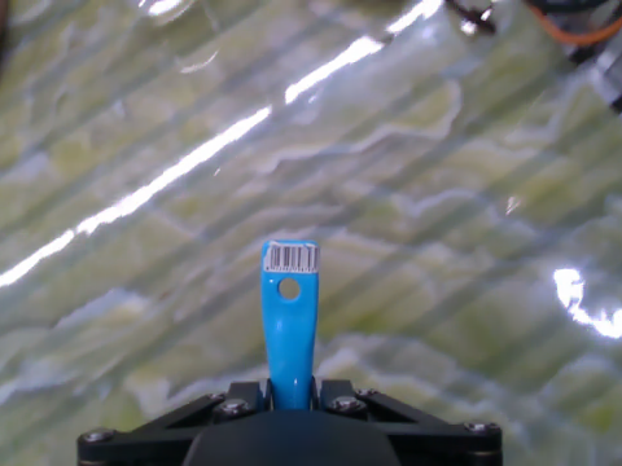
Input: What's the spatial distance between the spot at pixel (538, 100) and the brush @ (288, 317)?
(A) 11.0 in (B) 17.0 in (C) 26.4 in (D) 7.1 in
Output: (A) 11.0 in
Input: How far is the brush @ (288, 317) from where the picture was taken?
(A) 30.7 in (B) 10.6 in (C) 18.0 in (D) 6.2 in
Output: (D) 6.2 in
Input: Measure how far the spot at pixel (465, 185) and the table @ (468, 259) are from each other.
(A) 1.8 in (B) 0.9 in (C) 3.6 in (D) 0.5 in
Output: (A) 1.8 in
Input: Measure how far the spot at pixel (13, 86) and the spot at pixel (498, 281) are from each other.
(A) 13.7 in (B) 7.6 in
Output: (A) 13.7 in
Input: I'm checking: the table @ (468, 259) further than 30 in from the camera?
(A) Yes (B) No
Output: (B) No
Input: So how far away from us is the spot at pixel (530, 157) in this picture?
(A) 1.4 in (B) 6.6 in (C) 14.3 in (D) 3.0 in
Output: (C) 14.3 in
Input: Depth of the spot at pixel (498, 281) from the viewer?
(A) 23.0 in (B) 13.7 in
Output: (B) 13.7 in
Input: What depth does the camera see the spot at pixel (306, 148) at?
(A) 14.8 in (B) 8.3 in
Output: (A) 14.8 in
